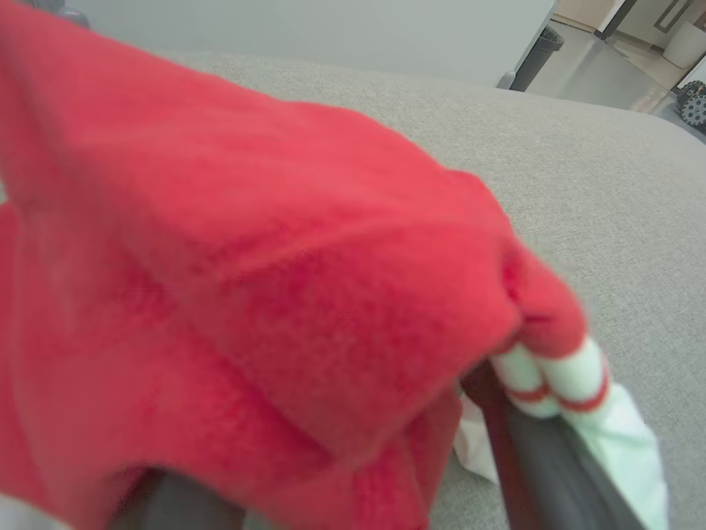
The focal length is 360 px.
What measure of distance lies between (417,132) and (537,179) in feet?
0.35

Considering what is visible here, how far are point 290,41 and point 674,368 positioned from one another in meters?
0.72

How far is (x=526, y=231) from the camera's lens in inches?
9.73

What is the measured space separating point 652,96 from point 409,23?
9.839ft

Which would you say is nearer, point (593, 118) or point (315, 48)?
point (593, 118)

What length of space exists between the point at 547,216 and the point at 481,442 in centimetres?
18.4

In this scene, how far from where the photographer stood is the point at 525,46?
0.87m

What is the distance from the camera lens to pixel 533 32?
84.5 centimetres

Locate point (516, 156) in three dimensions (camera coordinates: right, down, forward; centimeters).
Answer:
(14.2, -9.4, 30.8)

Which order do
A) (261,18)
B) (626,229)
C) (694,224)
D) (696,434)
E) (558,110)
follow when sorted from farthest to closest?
(261,18) > (558,110) > (694,224) > (626,229) > (696,434)

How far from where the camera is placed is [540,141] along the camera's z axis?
0.34 meters

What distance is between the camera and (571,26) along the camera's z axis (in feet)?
10.32

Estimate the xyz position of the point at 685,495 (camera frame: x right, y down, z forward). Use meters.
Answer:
(0.171, 0.118, 0.173)

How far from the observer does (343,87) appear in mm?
305

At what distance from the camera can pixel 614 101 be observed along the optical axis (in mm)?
2233

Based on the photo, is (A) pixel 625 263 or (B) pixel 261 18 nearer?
(A) pixel 625 263

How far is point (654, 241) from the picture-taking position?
30.0 centimetres

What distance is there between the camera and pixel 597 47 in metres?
3.03

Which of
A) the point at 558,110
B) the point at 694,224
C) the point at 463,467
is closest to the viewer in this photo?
the point at 463,467

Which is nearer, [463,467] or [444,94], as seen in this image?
[463,467]

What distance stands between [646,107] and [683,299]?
297.3cm

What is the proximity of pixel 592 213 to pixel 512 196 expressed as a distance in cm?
8.1

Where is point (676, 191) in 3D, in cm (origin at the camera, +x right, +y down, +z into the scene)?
(37.3, -8.5, 39.5)
